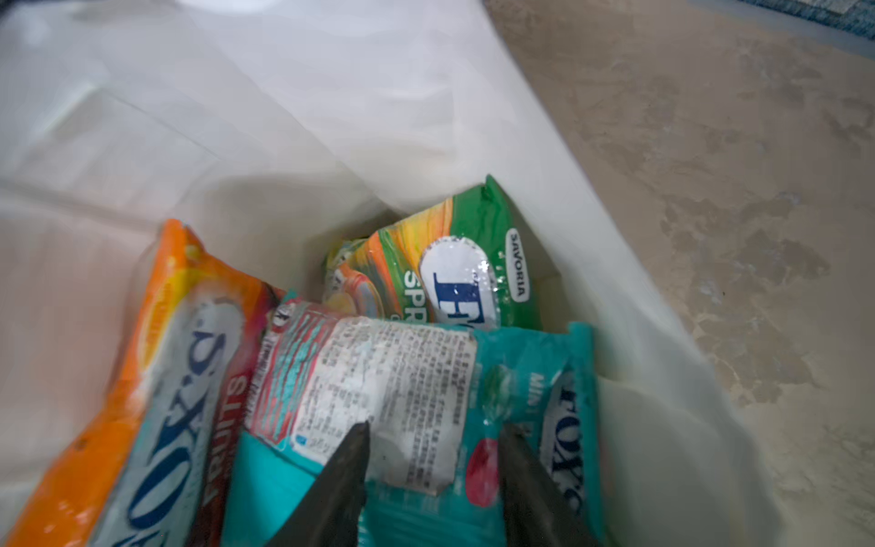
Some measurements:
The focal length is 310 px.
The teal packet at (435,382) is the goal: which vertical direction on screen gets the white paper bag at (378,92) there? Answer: down
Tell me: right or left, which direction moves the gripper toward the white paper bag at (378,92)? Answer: left
